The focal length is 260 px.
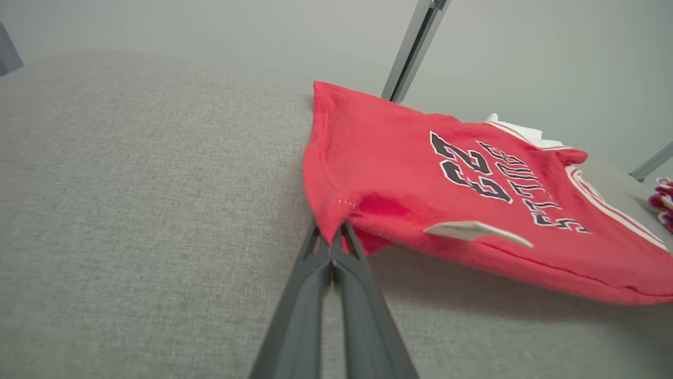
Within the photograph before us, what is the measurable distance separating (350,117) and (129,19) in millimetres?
668

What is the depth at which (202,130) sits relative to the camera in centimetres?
23.1

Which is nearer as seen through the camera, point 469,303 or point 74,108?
point 469,303

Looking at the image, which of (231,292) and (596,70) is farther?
(596,70)

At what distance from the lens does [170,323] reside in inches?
5.07

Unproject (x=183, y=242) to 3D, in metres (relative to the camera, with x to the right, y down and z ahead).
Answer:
(-0.097, 0.026, 0.157)

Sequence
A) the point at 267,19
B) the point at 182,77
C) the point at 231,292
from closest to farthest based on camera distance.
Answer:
the point at 231,292 → the point at 182,77 → the point at 267,19

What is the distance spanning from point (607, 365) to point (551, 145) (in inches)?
12.42

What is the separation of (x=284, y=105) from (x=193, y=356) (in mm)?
261

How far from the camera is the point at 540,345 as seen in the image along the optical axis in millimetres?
175

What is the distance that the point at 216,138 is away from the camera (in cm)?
22.8

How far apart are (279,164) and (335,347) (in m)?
0.148

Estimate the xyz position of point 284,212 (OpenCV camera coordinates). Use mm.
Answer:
(-40, 9, 189)

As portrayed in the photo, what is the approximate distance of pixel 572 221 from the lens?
27.3cm

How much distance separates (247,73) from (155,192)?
24.9 centimetres

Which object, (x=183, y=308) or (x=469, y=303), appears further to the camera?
(x=469, y=303)

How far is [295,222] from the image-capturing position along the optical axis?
18.6cm

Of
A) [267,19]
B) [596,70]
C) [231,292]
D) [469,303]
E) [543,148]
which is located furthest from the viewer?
[596,70]

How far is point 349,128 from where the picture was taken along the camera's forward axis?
0.268 meters

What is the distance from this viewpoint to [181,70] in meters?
0.316

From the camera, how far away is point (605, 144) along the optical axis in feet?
2.803

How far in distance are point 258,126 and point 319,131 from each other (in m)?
0.061

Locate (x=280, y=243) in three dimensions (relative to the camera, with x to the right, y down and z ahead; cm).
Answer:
(-3.9, 2.9, 17.2)
